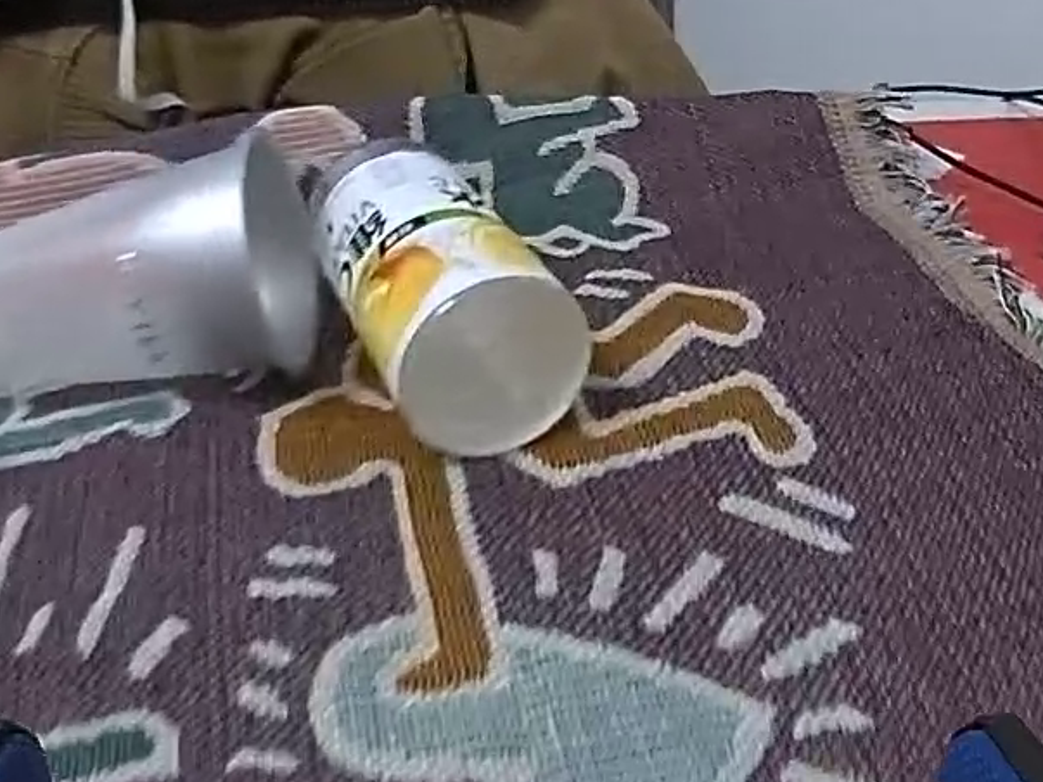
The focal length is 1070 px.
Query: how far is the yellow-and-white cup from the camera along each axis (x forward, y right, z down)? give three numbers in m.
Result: (0.306, -0.009, -0.031)
